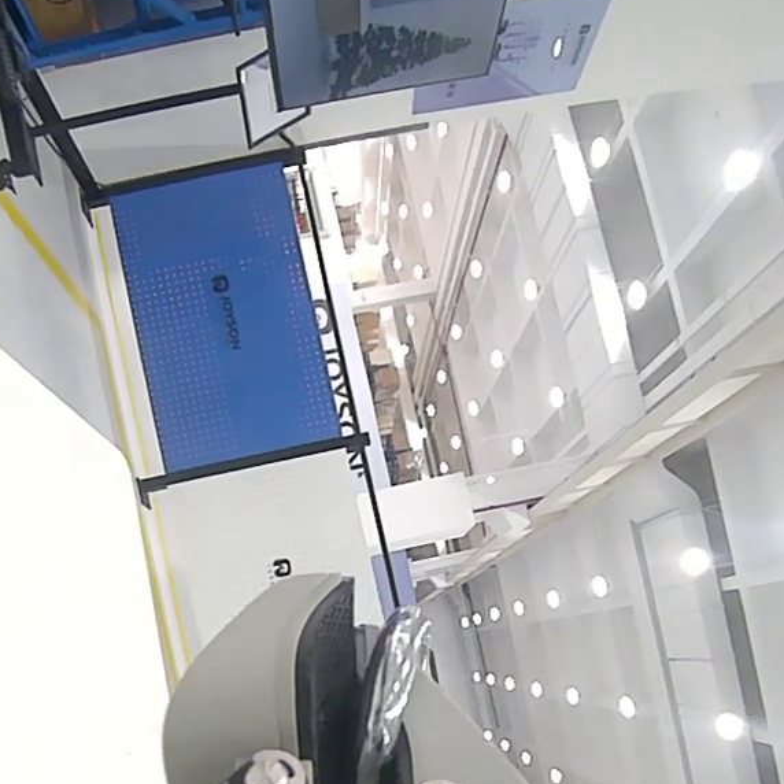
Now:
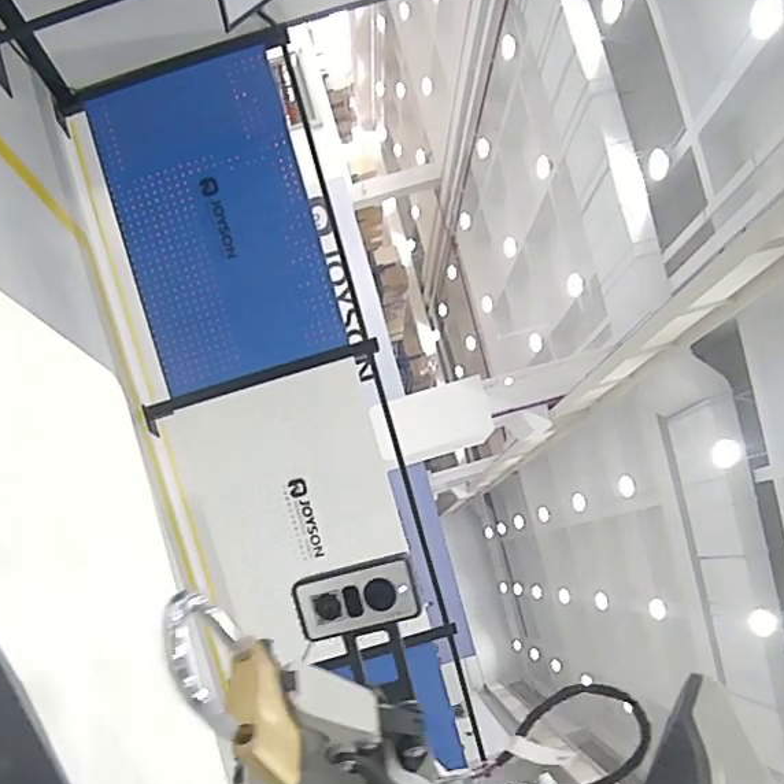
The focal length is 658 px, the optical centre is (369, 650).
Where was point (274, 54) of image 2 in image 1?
[290, 170]
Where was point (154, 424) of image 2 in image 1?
[147, 497]
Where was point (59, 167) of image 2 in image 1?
[80, 254]
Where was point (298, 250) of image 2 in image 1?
[299, 347]
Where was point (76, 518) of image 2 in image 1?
[75, 588]
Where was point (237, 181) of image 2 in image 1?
[247, 281]
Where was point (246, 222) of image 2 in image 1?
[252, 318]
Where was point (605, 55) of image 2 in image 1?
[591, 195]
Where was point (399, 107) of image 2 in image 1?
[401, 226]
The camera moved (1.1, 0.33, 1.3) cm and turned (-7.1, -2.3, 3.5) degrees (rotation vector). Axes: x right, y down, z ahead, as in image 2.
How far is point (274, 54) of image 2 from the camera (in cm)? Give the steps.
Match in image 1: (290, 170)
Lens distortion: too large to triangulate
Estimated depth ≈ 310.7 cm
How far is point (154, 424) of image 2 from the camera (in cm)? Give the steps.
Match in image 1: (147, 497)
Lens distortion: small
Without the rotation = (147, 497) rotated by (7.1, 2.3, -3.5) degrees = (157, 424)
Parallax in x = 157 - 154 = 3 px, too small to triangulate
Estimated depth ≈ 324.1 cm
